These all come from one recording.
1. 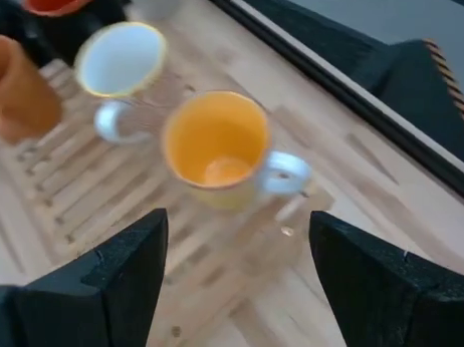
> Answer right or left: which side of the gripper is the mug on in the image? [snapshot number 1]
left
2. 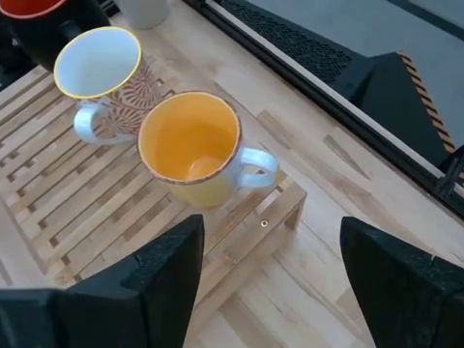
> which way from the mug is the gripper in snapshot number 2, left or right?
right
